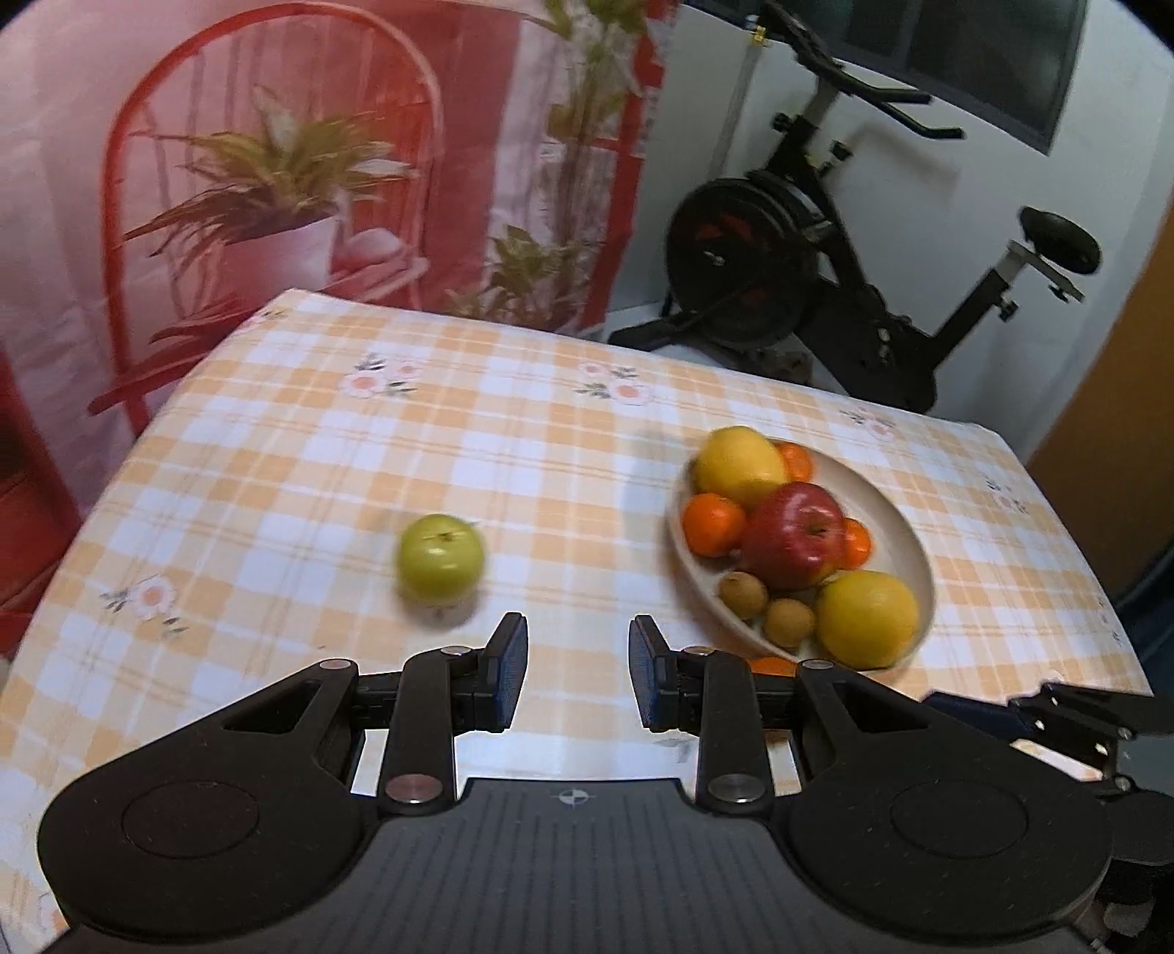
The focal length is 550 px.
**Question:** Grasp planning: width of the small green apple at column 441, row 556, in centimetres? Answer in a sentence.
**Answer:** To grasp the small green apple at column 441, row 556, the gripper must open about 4.5 centimetres.

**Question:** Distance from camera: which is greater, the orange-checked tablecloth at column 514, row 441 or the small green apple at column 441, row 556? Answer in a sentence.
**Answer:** Of the orange-checked tablecloth at column 514, row 441 and the small green apple at column 441, row 556, the one sitting further away is the orange-checked tablecloth.

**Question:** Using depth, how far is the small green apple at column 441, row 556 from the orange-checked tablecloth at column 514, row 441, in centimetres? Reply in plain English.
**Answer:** Straight-line distance, the small green apple at column 441, row 556 to the orange-checked tablecloth at column 514, row 441: 14.4 centimetres.

